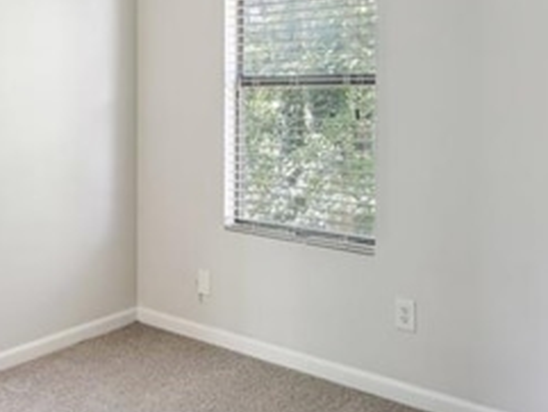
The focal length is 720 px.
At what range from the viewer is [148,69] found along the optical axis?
3.77 metres

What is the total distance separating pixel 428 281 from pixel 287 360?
2.58 ft

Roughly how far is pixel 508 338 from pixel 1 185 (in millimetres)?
2134

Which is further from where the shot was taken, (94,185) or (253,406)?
(94,185)

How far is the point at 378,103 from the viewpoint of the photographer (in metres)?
3.13

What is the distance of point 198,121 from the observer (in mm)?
3636

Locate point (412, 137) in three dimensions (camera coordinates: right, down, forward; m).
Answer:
(0.54, -0.29, 3.08)

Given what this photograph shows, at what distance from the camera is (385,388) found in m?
3.26

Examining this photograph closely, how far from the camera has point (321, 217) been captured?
3.38 metres

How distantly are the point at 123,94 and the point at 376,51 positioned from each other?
4.54ft

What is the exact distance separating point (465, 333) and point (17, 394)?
1.80 metres

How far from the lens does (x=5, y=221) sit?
124 inches

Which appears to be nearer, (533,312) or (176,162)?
(533,312)

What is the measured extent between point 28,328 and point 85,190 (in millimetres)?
727

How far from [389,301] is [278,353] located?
2.05 ft

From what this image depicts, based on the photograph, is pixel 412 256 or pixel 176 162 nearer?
pixel 412 256

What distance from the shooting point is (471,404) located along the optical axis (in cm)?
308

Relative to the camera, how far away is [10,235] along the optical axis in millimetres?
3187

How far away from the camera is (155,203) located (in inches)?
152

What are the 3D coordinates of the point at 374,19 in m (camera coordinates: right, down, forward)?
(0.41, -0.79, 3.10)

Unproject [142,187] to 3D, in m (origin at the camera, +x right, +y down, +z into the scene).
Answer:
(-0.73, -0.10, 3.89)
